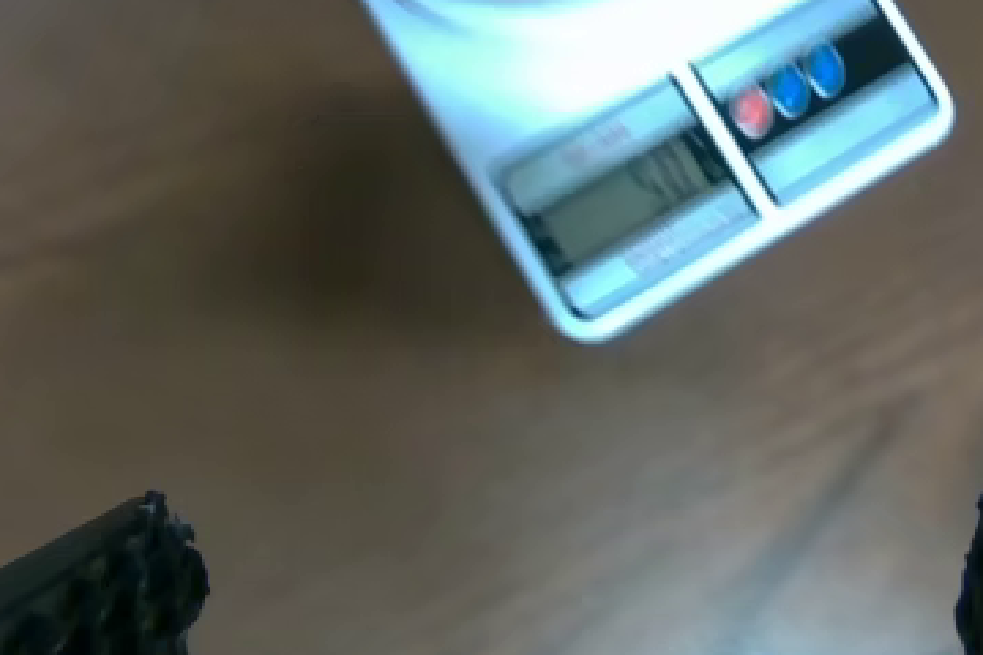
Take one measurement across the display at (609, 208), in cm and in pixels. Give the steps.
Real size ~ 6.4 cm
Edge pixels: (541, 247), (713, 151)
Apparent size = sqrt((713 - 541)**2 + (247 - 151)**2) = 197 px
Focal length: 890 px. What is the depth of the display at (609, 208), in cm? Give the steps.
Depth = focal length * real size / apparent size = 890 * 6.4 / 197 = 28.9 cm
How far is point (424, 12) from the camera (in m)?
0.280
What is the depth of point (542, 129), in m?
0.284
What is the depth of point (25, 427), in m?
0.278
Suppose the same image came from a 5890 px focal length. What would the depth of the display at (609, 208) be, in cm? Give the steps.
Depth = focal length * real size / apparent size = 5890 * 6.4 / 197 = 191.4 cm
